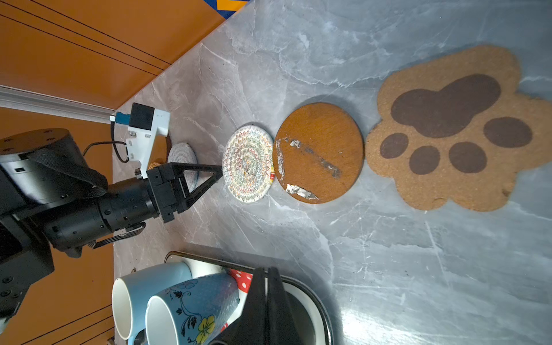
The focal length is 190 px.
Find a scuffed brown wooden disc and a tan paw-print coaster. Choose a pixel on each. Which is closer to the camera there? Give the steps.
Scuffed brown wooden disc: pixel (319, 147), depth ≈ 21.8 cm
Tan paw-print coaster: pixel (461, 132), depth ≈ 15.4 cm
Comparison: 15.4 < 21.8
Closer: tan paw-print coaster
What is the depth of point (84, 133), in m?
0.655
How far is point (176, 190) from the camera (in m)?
0.264
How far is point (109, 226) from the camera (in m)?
0.232
